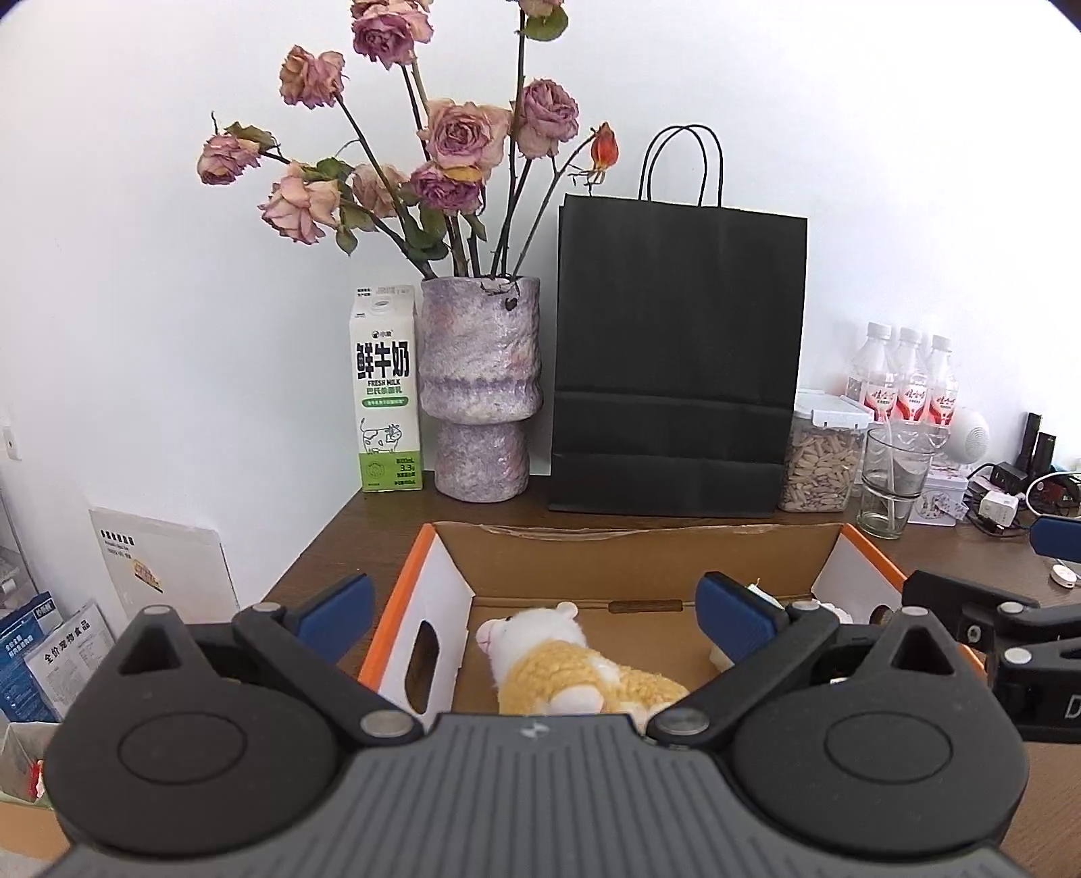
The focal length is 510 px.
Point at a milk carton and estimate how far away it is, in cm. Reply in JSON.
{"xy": [380, 324], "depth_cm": 52.1}
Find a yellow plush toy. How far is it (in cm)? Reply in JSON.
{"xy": [546, 672], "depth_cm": 22.3}
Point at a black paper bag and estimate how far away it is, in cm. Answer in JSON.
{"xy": [681, 303], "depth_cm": 48.1}
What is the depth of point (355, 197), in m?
0.48
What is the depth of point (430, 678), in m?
0.26
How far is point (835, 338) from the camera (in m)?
0.57
